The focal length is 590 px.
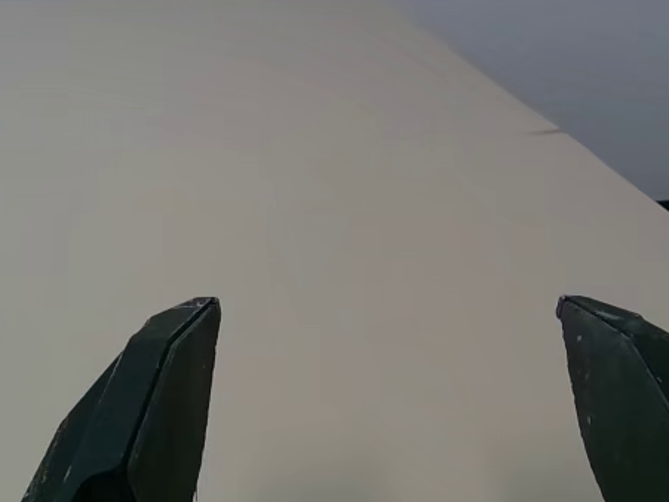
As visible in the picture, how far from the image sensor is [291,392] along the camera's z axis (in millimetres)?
210

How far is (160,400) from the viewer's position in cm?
8.6

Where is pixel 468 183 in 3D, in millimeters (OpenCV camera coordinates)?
(80, -40, 353)

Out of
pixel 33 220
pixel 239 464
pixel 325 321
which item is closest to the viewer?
pixel 239 464

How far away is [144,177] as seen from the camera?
359 mm

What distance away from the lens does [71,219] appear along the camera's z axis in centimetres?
31.6

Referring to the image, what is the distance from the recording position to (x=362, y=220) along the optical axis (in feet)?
1.034

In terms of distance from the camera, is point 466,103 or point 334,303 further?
point 466,103

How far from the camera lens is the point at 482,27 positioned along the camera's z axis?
3.007 ft

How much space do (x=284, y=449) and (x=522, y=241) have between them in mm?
172

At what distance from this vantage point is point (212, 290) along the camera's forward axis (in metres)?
0.263

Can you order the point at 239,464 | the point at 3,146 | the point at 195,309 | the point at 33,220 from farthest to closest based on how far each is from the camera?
1. the point at 3,146
2. the point at 33,220
3. the point at 239,464
4. the point at 195,309

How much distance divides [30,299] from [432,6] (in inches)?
30.44

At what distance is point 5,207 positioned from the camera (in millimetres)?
328

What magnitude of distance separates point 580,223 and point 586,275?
50 mm

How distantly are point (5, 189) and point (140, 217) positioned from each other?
0.309 feet

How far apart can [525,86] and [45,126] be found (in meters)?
0.807

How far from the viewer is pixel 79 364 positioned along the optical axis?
0.731 feet

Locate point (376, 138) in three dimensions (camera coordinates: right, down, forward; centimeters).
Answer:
(2.9, -7.7, 41.1)

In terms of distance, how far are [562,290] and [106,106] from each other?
0.371m

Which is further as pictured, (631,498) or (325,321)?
(325,321)

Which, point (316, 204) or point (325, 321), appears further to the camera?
point (316, 204)

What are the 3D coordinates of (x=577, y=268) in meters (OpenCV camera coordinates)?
(0.117, 0.008, 0.279)
